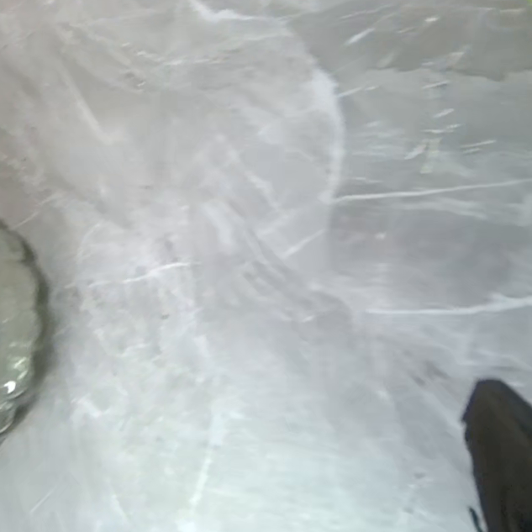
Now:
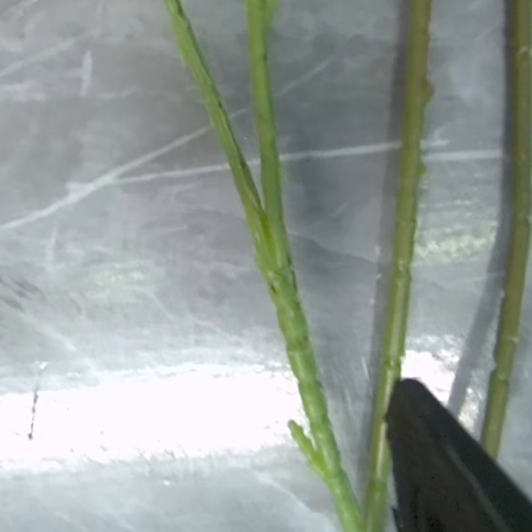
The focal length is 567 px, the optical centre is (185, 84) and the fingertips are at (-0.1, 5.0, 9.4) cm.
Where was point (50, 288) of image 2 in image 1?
[456, 378]
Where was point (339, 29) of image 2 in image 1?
out of view
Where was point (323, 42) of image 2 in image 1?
out of view
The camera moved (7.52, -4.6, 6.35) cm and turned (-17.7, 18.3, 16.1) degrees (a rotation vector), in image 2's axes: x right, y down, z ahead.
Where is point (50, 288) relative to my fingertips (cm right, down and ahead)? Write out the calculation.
Same point in image 1: (456, 378)
Lens distortion: small
With the camera's turn undone = (456, 378) rotated by (17.7, -18.3, -16.1) degrees = (280, 118)
Parallax in x = 280 - 50 = 230 px
Pixels from centre = 280 - 185 = 95 px
Depth = (focal length · move right - pixels from centre · move ahead) / parallax = (567 · 7.52 - 95 · 6.35) / 230 = (4263.84 - 603.25) / 230 = 3660.59 / 230 = 15.9 cm
Right of the camera ≈ -3.8 cm
Down from the camera ≈ 5.4 cm
Offset = (right, down, depth) - fingertips = (-3.8, 5.4, 15.9) - (-0.1, 5.0, 9.4) = (-3.7, 0.4, 6.5) cm
Between the fingers? no
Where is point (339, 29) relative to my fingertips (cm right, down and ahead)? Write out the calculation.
Same point in image 1: out of view, so can't triangulate
Depth ≈ 14.3 cm
Right of the camera = (x - centre x) · depth / focal length = (339 - 185) · 14.3 / 567 = 3.9 cm
Down from the camera = (y - centre y) · depth / focal length = (29 - 84) · 14.3 / 567 = -1.4 cm
Offset = (right, down, depth) - fingertips = (3.9, -1.4, 14.3) - (-0.1, 5.0, 9.4) = (4.0, -6.4, 4.9) cm
Between the fingers? no
